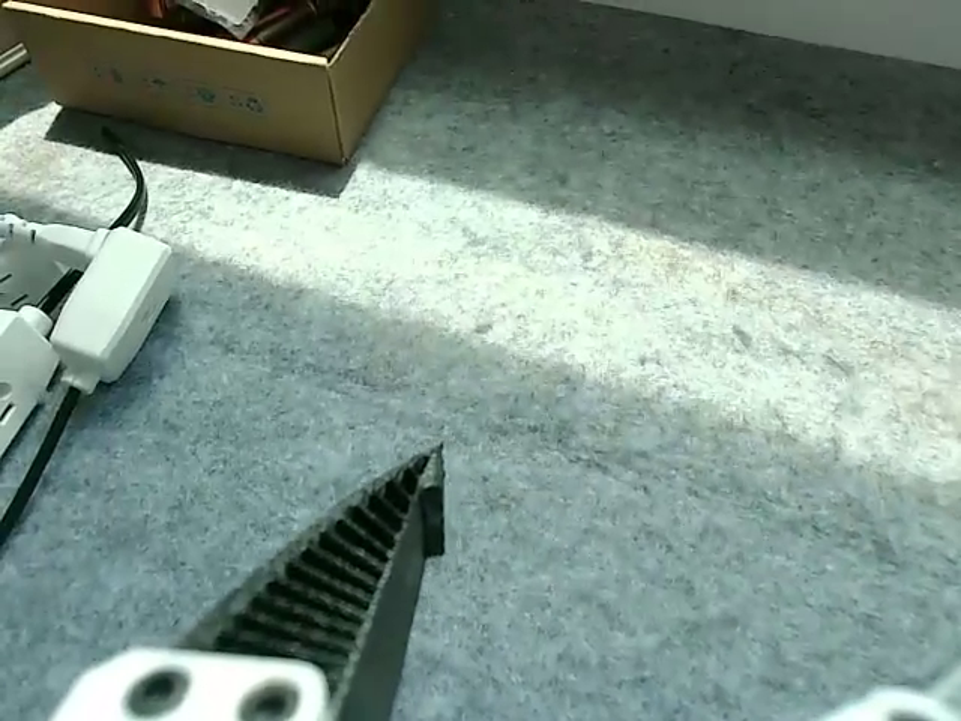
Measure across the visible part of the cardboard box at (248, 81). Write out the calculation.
Real span ≈ 15.7 cm
Edges: (45, 81), (391, 81)
Span in the image = 391 − 45 = 346 px
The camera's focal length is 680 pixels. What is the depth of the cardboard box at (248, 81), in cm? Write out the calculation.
Depth = focal length × real span / span in the image = 680 × 15.7 / 346 = 30.9 cm
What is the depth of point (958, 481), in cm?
22.4
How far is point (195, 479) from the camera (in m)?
0.22
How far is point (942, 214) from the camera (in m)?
0.30
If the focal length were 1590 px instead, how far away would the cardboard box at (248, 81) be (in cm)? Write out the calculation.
Depth = focal length × real span / span in the image = 1590 × 15.7 / 346 = 72.1 cm
